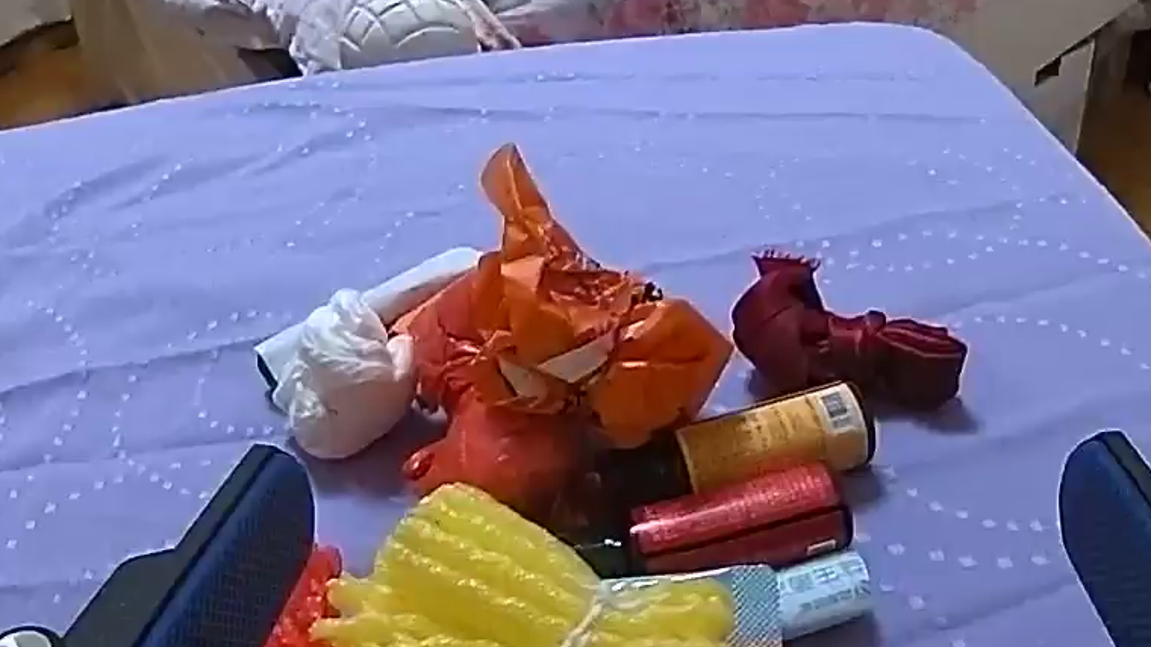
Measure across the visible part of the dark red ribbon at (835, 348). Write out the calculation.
Actual size ≈ 6.8 cm
Edges: (738, 300), (945, 404)
Apparent size = √((945 − 738)² + (404 − 300)²) = 232 px
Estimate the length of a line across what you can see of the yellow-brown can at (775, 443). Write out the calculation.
Actual size ≈ 4.8 cm
Edges: (686, 466), (868, 421)
Apparent size = √((868 − 686)² + (466 − 421)²) = 187 px
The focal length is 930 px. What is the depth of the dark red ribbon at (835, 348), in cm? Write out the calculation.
Distance = focal length × actual size / apparent size = 930 × 6.8 / 232 = 27.3 cm
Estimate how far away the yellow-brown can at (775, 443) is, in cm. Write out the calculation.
Distance = focal length × actual size / apparent size = 930 × 4.8 / 187 = 23.9 cm
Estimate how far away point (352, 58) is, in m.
0.548
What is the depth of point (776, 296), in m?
0.264
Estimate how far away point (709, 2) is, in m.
0.780
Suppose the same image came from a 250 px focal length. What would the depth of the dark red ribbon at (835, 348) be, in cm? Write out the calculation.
Distance = focal length × actual size / apparent size = 250 × 6.8 / 232 = 7.3 cm
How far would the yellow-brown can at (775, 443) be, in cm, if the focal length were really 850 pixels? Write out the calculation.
Distance = focal length × actual size / apparent size = 850 × 4.8 / 187 = 21.8 cm
